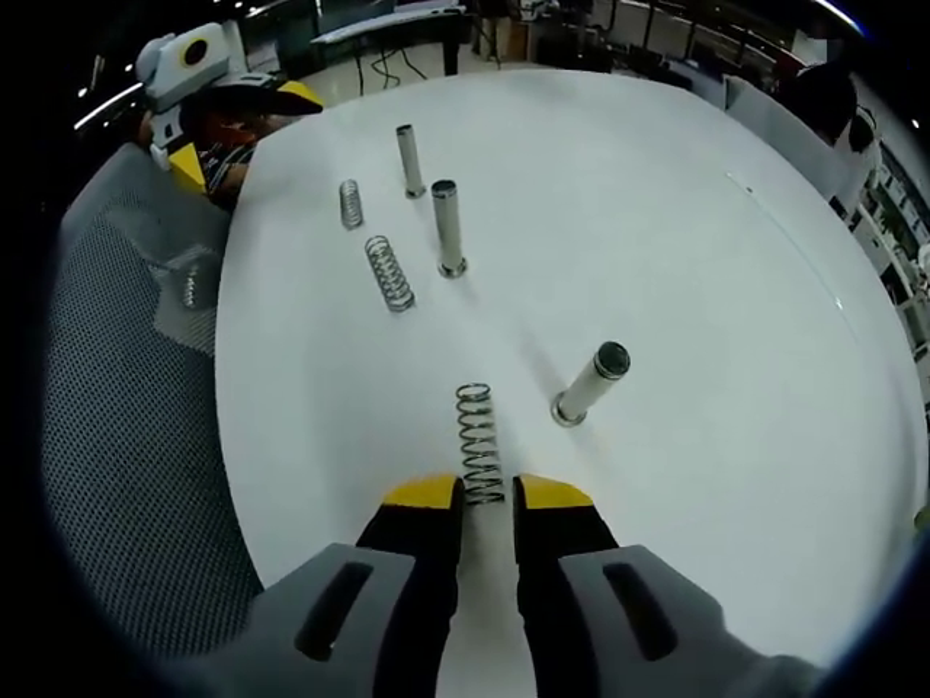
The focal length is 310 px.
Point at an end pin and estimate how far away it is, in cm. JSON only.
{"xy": [590, 384], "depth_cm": 9.8}
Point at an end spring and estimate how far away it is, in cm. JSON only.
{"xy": [477, 442], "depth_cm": 13.0}
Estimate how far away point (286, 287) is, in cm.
17.8
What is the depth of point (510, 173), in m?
0.228
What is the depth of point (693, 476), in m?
0.116
